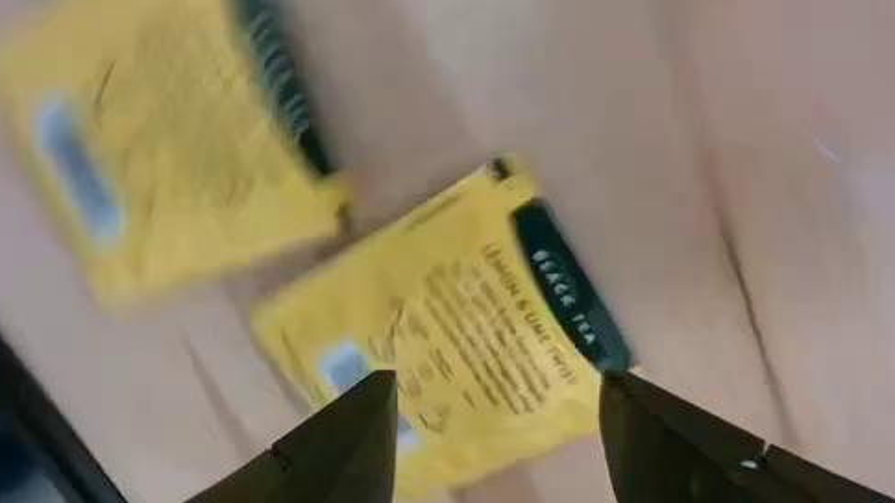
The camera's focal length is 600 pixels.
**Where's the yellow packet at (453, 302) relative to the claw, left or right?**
left

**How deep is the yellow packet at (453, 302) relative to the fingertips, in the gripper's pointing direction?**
1.1 inches

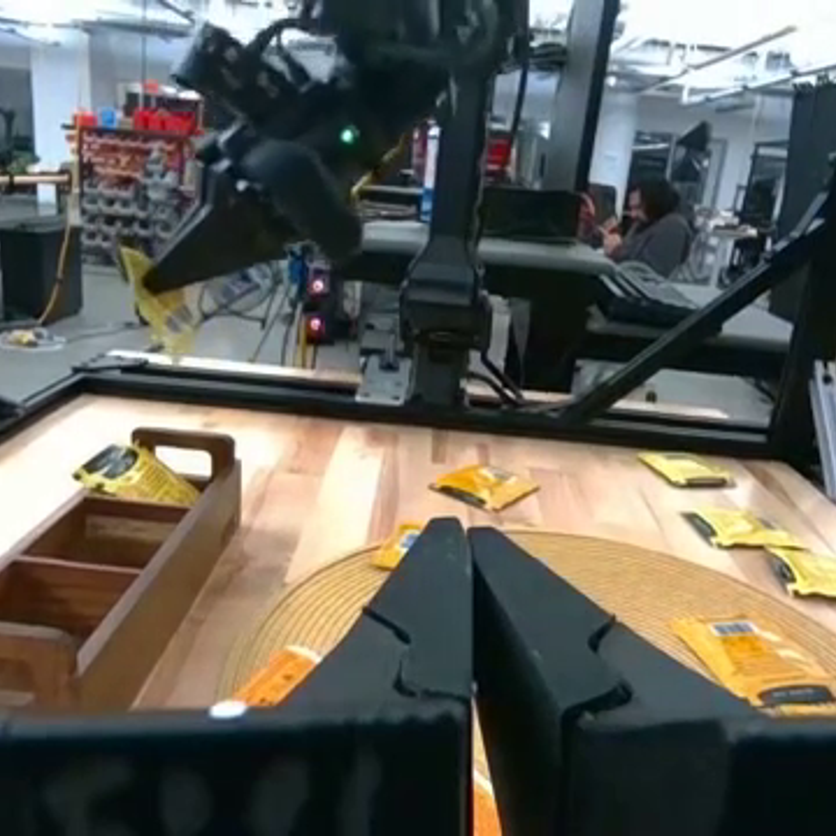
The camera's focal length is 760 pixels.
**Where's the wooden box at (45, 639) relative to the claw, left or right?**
left

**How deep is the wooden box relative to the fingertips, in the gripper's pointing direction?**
6.1 inches

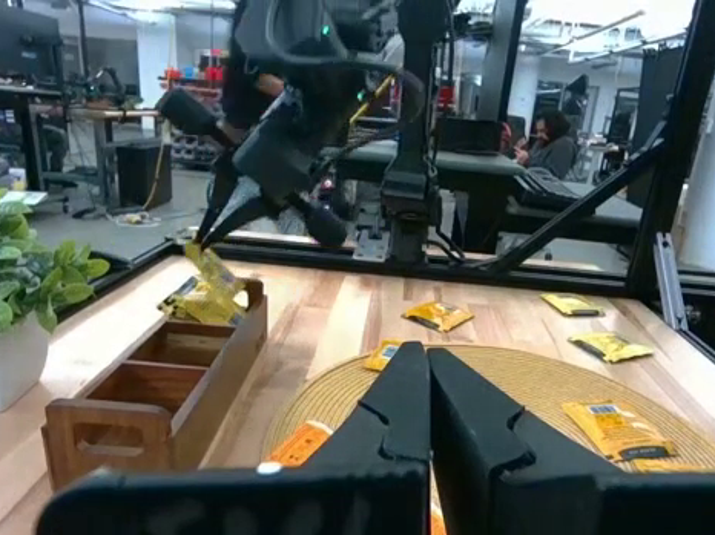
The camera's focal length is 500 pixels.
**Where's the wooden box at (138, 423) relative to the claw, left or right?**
left

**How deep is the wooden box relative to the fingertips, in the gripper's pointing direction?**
5.7 inches

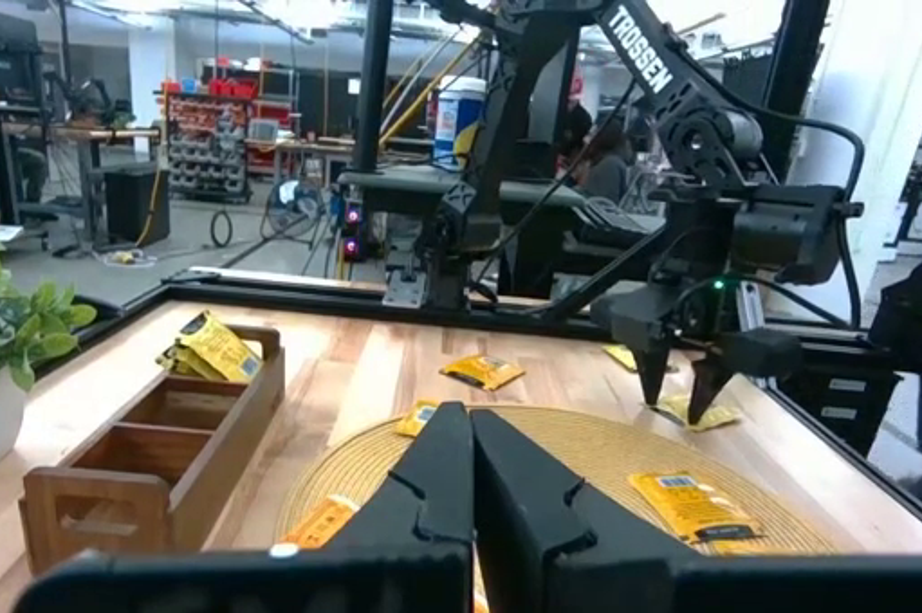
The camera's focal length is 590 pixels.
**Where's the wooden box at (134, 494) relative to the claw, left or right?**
left

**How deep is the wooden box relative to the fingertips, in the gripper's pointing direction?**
5.7 inches

